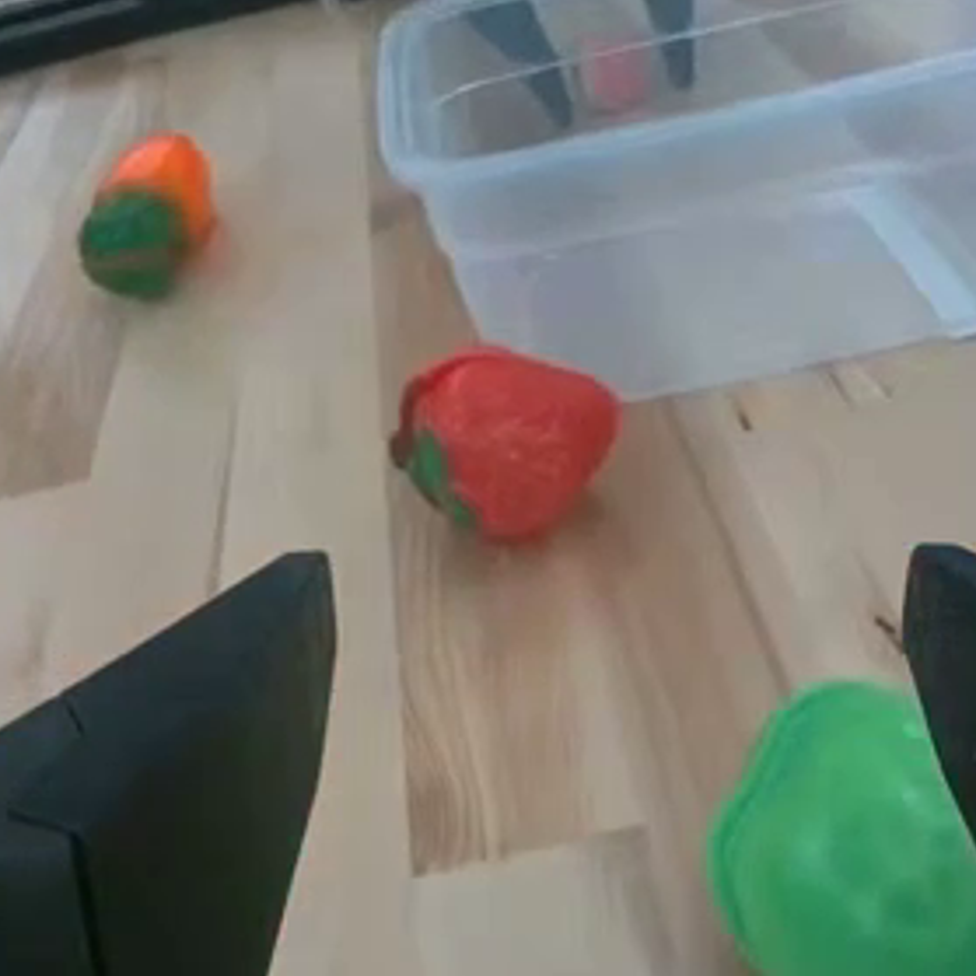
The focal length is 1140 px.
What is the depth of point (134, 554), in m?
0.298
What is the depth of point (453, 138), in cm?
33.1
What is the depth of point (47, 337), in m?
0.399
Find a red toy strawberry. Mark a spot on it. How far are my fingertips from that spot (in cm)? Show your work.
Where the fingertips would meet: pixel (625, 592), depth ~ 10.9 cm
Red toy strawberry: pixel (498, 446), depth ~ 25.2 cm
Ahead = object depth - fingertip depth = 25.2 - 10.9 = 14.3 cm
Right of the fingertips ~ -1.4 cm
Down from the fingertips ~ -0.8 cm
Straight-line distance = sqrt(ahead**2 + right**2 + down**2) = sqrt(14.3**2 + (-1.4)**2 + (-0.8)**2) = 14.4 cm
